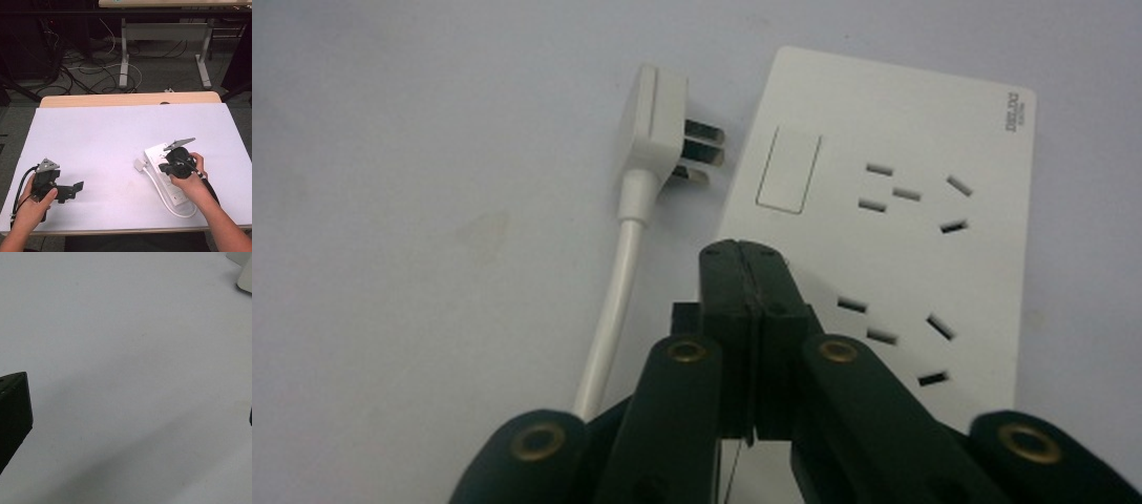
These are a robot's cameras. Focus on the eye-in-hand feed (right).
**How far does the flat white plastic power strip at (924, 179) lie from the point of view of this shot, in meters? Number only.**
0.136

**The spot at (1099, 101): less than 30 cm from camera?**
Yes

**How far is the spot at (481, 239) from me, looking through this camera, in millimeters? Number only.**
171

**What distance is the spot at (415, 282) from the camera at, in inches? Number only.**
6.6

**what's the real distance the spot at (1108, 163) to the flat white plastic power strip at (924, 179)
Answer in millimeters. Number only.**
79

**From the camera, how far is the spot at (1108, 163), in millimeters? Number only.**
158

